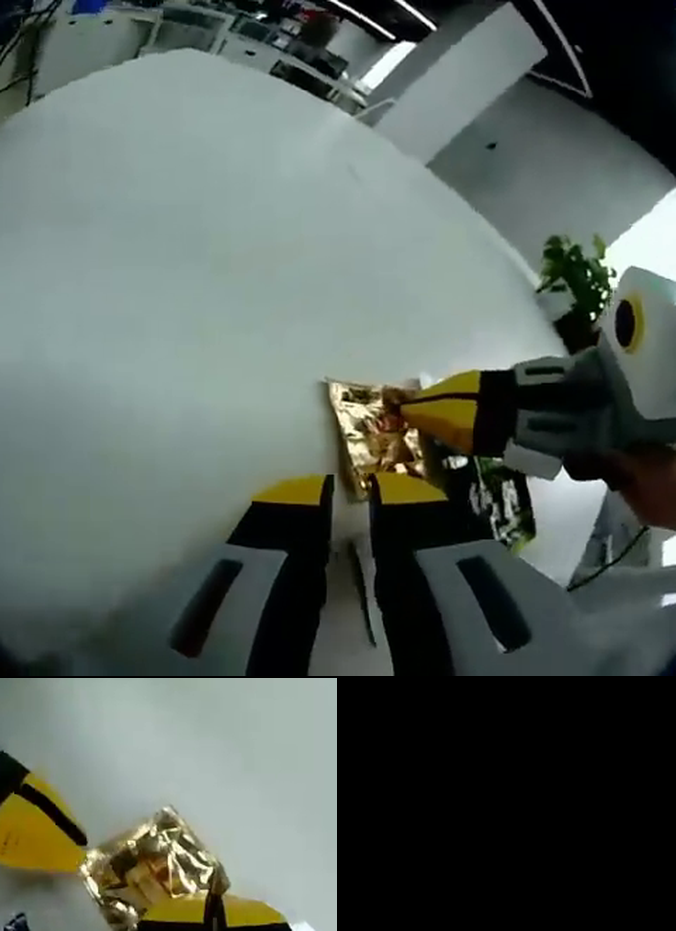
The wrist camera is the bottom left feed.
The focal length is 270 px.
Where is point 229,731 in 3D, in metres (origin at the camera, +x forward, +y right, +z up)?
(0.185, 0.042, 0.051)

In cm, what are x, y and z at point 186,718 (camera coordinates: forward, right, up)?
(19.7, 1.2, 6.4)

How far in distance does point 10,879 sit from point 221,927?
127mm

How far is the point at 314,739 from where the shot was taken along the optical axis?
0.174 metres

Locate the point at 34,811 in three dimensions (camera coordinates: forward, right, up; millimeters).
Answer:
(107, -58, -4)

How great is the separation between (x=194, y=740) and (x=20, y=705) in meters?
0.188

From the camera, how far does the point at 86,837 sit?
0.484 ft

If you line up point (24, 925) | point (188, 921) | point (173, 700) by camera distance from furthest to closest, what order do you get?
point (173, 700), point (24, 925), point (188, 921)

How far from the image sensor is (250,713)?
19.4 centimetres

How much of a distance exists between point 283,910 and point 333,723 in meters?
0.152

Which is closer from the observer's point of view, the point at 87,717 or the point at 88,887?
the point at 88,887

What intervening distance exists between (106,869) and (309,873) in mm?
105

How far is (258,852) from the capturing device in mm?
137

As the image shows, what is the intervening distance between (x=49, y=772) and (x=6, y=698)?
150 millimetres

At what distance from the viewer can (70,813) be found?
142 millimetres

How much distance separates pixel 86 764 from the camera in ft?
0.601

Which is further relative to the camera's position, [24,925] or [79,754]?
[79,754]

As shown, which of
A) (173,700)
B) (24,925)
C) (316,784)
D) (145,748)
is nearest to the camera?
(24,925)

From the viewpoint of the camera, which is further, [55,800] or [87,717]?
[87,717]

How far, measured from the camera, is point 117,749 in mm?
187

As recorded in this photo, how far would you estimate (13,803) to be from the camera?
0.326 ft

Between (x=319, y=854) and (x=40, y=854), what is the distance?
13.7 cm

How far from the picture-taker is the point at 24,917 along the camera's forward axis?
130 millimetres
